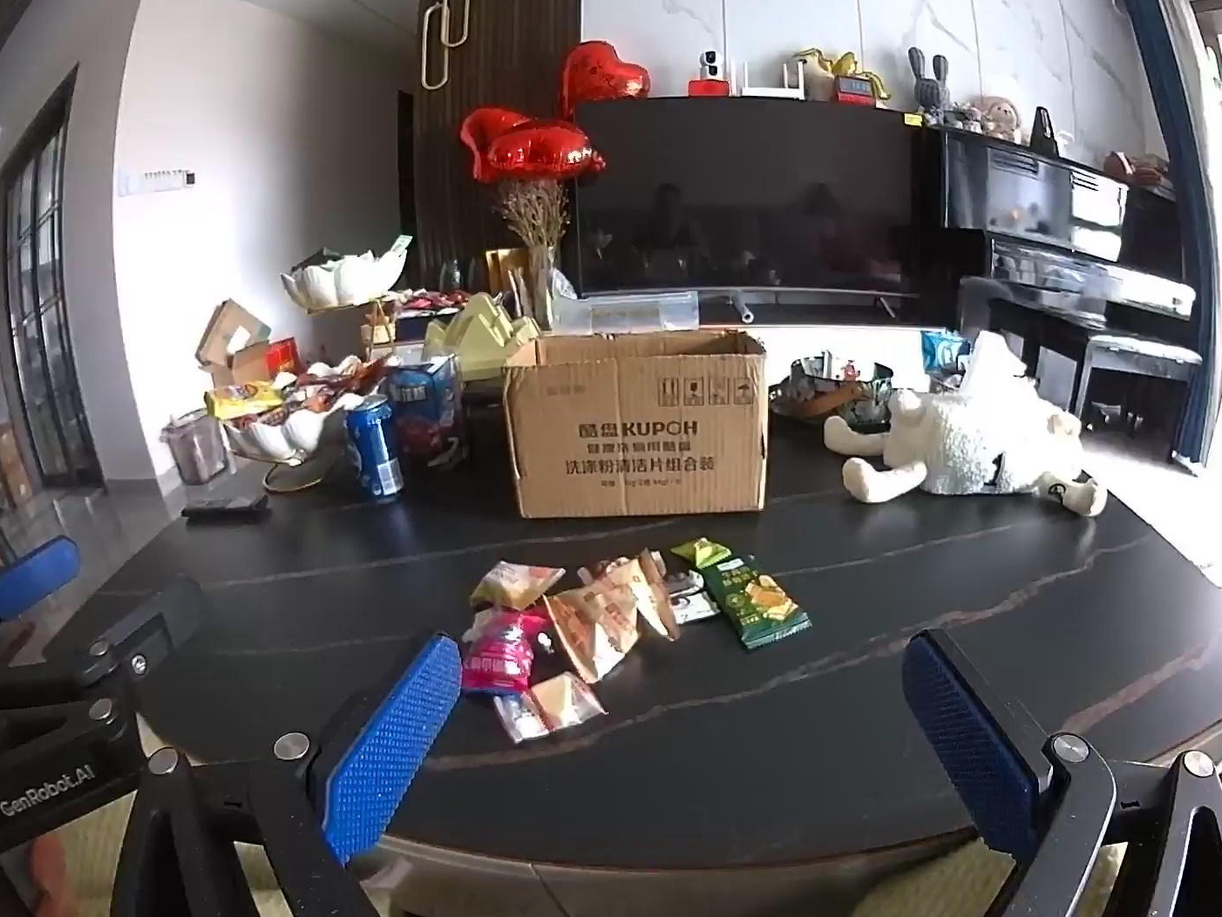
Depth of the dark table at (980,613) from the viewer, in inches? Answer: approx. 14.1 inches
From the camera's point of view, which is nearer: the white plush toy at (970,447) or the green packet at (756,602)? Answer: the green packet
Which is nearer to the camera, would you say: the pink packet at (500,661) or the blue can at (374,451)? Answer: the pink packet
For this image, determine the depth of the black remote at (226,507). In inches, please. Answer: approx. 19.4 inches
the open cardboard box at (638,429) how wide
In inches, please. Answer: approx. 9.0 inches
